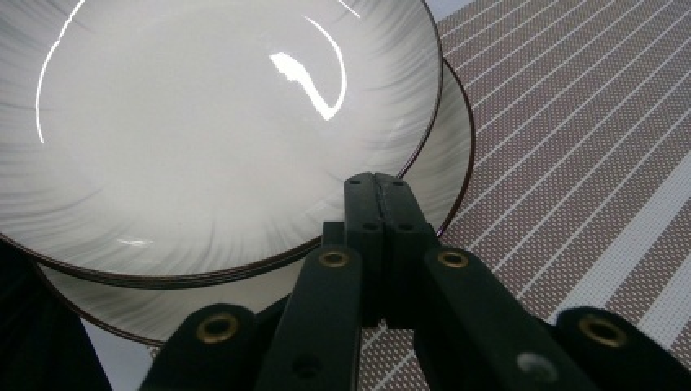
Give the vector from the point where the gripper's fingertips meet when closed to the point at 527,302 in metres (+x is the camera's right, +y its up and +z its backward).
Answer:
(0.061, -0.034, -0.023)

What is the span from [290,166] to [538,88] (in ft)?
0.466

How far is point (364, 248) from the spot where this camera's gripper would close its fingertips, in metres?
0.034

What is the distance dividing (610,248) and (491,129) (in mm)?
74

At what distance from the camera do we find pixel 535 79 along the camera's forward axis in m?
0.197

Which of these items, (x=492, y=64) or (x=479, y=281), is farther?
(x=492, y=64)

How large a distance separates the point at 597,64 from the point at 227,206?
216 millimetres

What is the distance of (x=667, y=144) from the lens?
0.171 metres

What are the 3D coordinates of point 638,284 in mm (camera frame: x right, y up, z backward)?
(114, -35, -137)

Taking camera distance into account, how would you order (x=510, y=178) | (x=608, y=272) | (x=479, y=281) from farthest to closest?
(x=510, y=178)
(x=608, y=272)
(x=479, y=281)

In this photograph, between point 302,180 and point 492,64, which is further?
point 492,64

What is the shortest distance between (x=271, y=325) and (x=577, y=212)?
14.6 cm

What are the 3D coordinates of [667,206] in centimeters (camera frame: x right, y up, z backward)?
(14.2, -0.5, -15.5)

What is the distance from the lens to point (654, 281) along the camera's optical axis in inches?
5.43

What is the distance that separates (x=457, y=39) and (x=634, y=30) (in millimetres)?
110

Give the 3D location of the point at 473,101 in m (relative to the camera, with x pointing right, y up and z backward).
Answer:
(0.069, 0.050, -0.189)

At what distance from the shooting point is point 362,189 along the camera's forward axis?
0.099 meters

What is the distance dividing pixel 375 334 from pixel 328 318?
81 mm

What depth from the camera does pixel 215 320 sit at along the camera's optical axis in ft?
0.192

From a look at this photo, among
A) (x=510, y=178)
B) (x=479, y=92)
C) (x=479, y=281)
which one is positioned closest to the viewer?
(x=479, y=281)

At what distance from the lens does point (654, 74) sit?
0.196 meters

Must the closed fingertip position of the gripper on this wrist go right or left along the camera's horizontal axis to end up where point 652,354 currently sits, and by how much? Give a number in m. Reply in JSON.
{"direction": "right", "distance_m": 0.036}

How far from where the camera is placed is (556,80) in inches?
7.72

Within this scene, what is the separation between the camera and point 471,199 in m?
0.159

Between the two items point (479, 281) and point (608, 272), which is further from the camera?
point (608, 272)

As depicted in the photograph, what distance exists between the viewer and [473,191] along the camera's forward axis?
0.528 feet

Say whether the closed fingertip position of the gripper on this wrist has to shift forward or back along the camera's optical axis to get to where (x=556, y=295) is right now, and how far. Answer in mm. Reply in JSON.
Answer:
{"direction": "forward", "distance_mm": 23}
